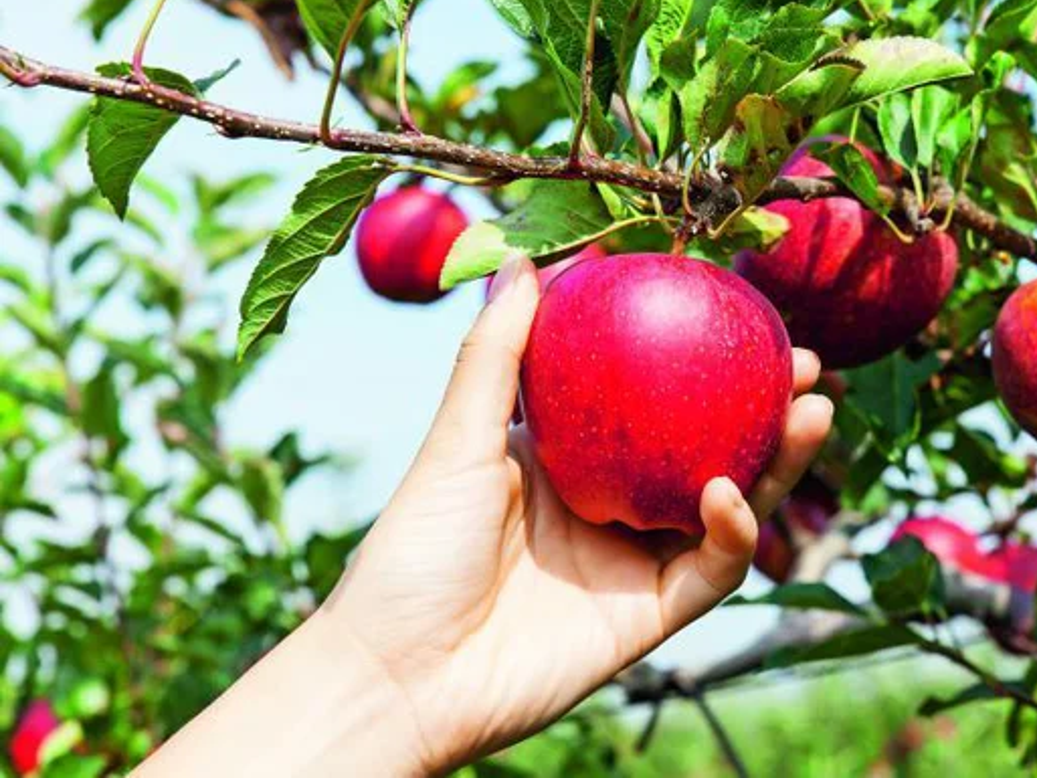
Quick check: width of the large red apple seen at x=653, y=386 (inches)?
Around 3.1 inches, I'd say.
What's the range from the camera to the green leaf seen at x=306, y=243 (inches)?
It's roughly 24.4 inches from the lens.
